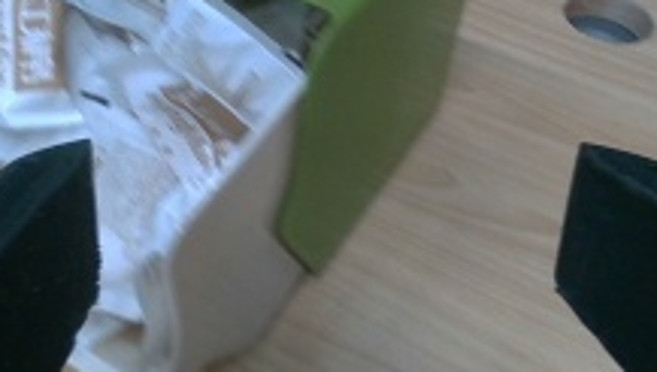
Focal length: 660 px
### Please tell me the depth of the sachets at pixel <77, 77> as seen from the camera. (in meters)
0.210 metres

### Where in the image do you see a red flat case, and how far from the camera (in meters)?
No red flat case in view, so I can't say.

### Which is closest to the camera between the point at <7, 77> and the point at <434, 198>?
the point at <7, 77>

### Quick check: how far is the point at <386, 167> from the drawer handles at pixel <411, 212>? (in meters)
I can't find the drawer handles in this picture.

